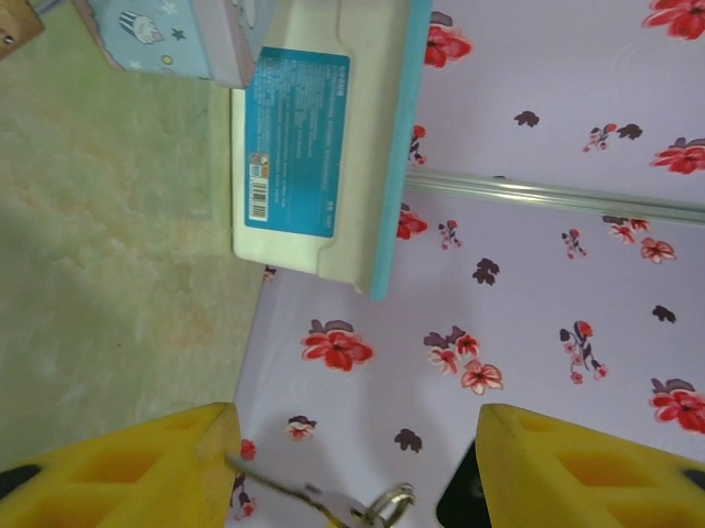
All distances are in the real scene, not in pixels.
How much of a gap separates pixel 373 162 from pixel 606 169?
609 millimetres

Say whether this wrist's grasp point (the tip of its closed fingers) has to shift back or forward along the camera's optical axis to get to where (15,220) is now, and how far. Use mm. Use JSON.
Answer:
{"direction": "forward", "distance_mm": 89}

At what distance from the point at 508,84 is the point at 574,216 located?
1.107ft

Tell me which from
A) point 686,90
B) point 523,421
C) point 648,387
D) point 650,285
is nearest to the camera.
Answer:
point 523,421

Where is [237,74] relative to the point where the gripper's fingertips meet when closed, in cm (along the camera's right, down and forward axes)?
(-6.1, -12.9, 13.0)

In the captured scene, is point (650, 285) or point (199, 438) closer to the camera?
point (199, 438)

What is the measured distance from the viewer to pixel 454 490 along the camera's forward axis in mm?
173

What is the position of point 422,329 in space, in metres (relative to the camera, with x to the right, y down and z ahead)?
(0.121, 0.114, 0.749)

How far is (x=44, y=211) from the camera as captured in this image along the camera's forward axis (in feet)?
0.66

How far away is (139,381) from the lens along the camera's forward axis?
31.7cm

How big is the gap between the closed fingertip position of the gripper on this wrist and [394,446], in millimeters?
617

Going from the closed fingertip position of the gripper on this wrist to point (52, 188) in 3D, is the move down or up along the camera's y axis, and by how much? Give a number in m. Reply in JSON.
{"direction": "up", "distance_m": 0.065}

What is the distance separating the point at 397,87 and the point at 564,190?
2.009 feet

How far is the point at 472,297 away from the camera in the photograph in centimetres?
78.3

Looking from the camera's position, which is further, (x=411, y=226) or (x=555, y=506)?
(x=411, y=226)

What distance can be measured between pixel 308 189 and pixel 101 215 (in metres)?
0.24

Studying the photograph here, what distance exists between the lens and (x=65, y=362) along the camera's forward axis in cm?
22.9

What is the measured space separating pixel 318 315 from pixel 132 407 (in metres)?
0.45

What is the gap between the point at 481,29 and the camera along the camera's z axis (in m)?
0.61

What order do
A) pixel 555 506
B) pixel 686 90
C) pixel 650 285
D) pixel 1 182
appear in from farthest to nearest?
pixel 650 285 > pixel 686 90 > pixel 1 182 > pixel 555 506

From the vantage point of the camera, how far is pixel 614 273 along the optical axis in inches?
32.28

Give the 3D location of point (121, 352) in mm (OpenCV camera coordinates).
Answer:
(-154, 59, 287)

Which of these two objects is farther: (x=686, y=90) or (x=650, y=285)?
(x=650, y=285)

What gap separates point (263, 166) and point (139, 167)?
0.18 metres

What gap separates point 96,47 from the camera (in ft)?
0.73

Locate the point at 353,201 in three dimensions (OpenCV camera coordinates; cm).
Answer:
(0.1, -6.4, 45.2)

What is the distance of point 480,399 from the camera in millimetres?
698
